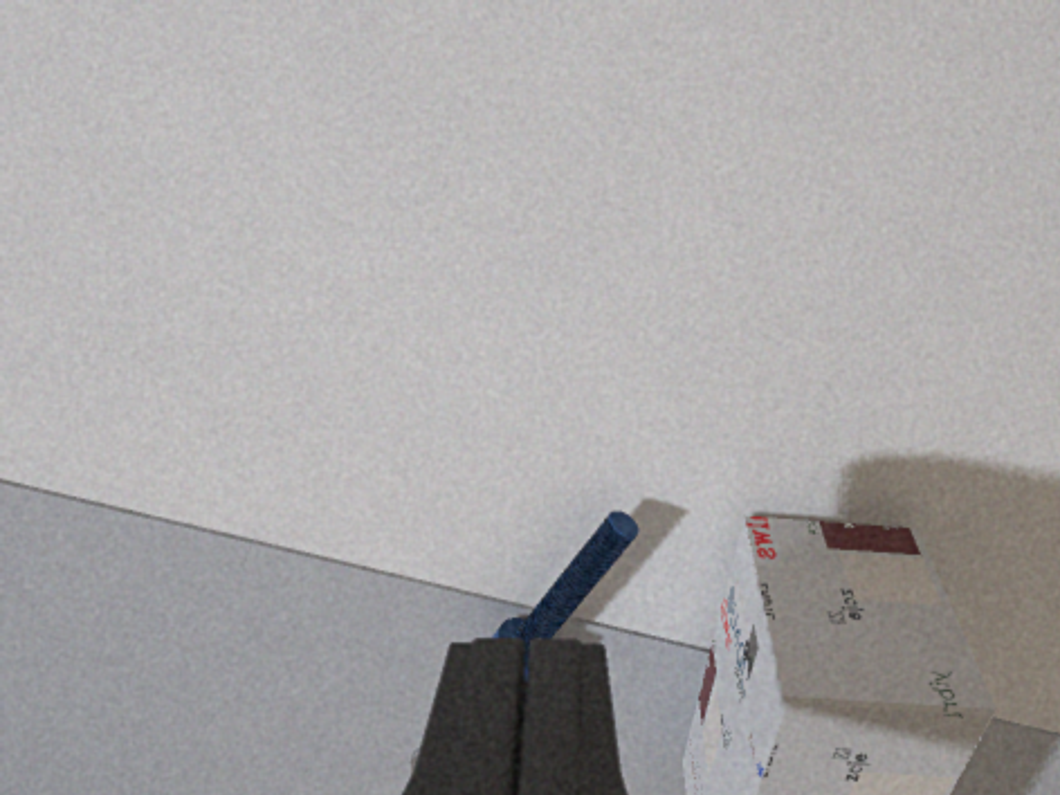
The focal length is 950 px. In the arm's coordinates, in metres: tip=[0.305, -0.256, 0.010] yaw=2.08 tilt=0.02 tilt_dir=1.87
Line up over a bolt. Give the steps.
Bolt: pixel (573, 582)
Going straight down, the gripper lands at: (542, 427)
Offset right in the picture ~ 0.007 m
Offset up in the picture ~ -0.033 m
Picture right, in the arm's axes = (cos(yaw), sin(yaw)) = (cos(2.08), sin(2.08)) = (-0.487, 0.873)
Picture up, in the arm's axes = (-sin(yaw), cos(yaw)) = (-0.873, -0.487)
Move = offset right * picture right + offset up * picture up = 0.007 * (-0.487, 0.873) + (-0.033) * (-0.873, -0.487) = (0.025, 0.022) m
Goal = tip + move = (0.305, -0.256) + (0.025, 0.022) = (0.330, -0.234) m
Distance to move = sqrt(0.025**2 + 0.022**2) = 0.033 m
Lined up before moving (within 0.02 m)? 0.033 >= 0.02, so no
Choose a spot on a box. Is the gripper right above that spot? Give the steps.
Box: pixel (829, 699)
Going straight down, the gripper lands at: (542, 427)
Offset right in the picture ~ 0.054 m
Offset up in the picture ~ -0.023 m
Picture right, in the arm's axes = (cos(yaw), sin(yaw)) = (cos(2.08), sin(2.08)) = (-0.487, 0.873)
Picture up, in the arm's axes = (-sin(yaw), cos(yaw)) = (-0.873, -0.487)
Move = offset right * picture right + offset up * picture up = 0.054 * (-0.487, 0.873) + (-0.023) * (-0.873, -0.487) = (-0.006, 0.058) m
Goal = tip + move = (0.305, -0.256) + (-0.006, 0.058) = (0.299, -0.198) m
Distance to move = sqrt((-0.006)**2 + 0.058**2) = 0.058 m
Lined up (within 0.02 m)? 0.058 >= 0.02, so no
